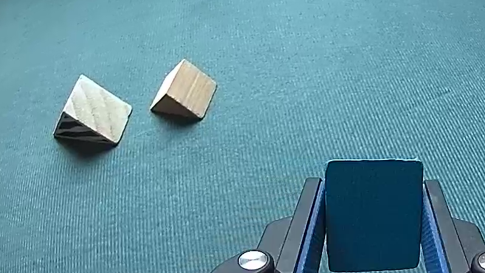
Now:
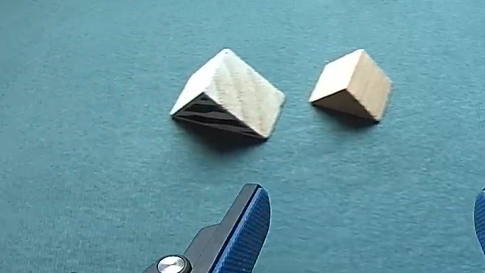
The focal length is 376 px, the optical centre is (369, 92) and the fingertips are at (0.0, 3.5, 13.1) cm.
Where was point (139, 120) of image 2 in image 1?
[33, 142]
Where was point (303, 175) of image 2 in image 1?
[142, 169]
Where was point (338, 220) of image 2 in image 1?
[166, 202]
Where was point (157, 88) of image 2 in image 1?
[45, 115]
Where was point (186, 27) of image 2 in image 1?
[67, 61]
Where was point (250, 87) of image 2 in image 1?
[102, 104]
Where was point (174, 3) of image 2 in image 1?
[61, 41]
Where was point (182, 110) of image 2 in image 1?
[57, 130]
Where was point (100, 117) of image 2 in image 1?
[7, 144]
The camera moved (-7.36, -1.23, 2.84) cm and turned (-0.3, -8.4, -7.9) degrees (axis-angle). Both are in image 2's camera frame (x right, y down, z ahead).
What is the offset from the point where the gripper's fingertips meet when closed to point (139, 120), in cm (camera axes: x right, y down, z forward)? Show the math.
In image 1: (33, 142)
Lens distortion: too large to triangulate
Estimated depth ≈ 17.5 cm
Right of the camera ≈ -12.4 cm
Down from the camera ≈ 1.5 cm
From the fingertips = (right, down, depth) - fingertips = (-12.4, 1.5, 17.5) - (0.0, 3.5, 13.1) = (-12.4, -2.0, 4.4) cm
Between the fingers? no
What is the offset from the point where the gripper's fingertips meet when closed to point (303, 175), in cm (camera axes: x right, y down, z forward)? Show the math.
In image 1: (142, 169)
Lens distortion: too large to triangulate
Estimated depth ≈ 16.8 cm
Right of the camera = (x - centre x) · depth / focal length = (303 - 369) · 16.8 / 376 = -2.9 cm
Down from the camera = (y - centre y) · depth / focal length = (175 - 92) · 16.8 / 376 = 3.7 cm
From the fingertips = (right, down, depth) - fingertips = (-2.9, 3.7, 16.8) - (0.0, 3.5, 13.1) = (-2.9, 0.2, 3.7) cm
Between the fingers? no
